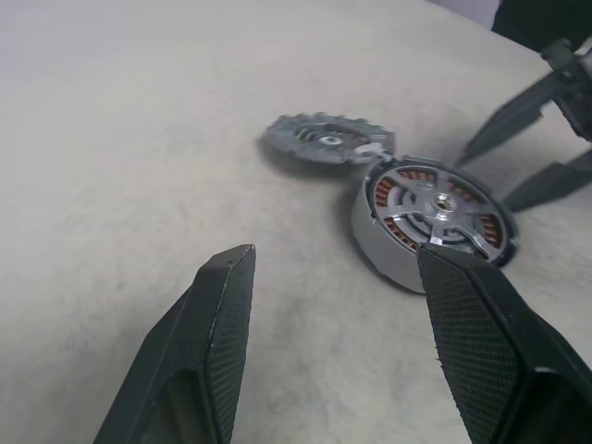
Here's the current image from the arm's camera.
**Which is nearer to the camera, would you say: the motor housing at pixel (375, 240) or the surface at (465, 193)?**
The motor housing at pixel (375, 240).

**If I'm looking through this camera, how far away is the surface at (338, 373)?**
159 mm.

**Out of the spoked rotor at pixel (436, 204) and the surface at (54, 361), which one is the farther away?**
The spoked rotor at pixel (436, 204).

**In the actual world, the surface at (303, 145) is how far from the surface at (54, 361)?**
170 mm.

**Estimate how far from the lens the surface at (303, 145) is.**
231 mm.

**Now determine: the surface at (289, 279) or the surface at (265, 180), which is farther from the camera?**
The surface at (265, 180).

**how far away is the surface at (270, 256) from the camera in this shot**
192 mm.

